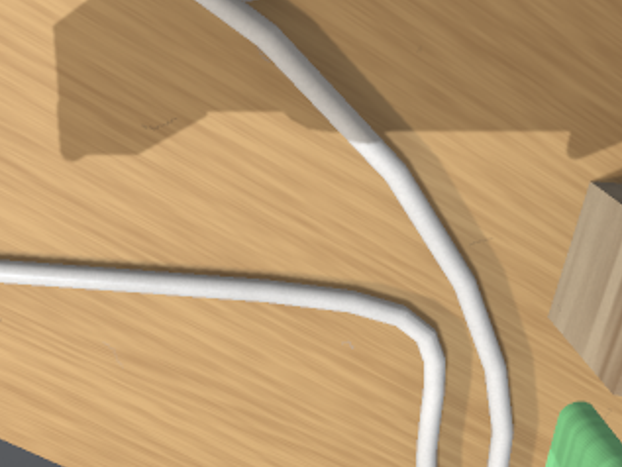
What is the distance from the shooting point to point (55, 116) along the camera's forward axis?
0.174 meters

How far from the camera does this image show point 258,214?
0.622ft

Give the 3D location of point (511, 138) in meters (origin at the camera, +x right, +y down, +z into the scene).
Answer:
(0.043, -0.021, 0.192)

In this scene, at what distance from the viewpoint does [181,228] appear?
0.618 ft

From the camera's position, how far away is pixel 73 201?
0.597ft

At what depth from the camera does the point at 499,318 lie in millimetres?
209

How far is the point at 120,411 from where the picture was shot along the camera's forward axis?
0.672ft

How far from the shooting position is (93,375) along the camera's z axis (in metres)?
0.200

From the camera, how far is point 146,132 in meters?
0.179

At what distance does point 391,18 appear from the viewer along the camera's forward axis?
178 mm
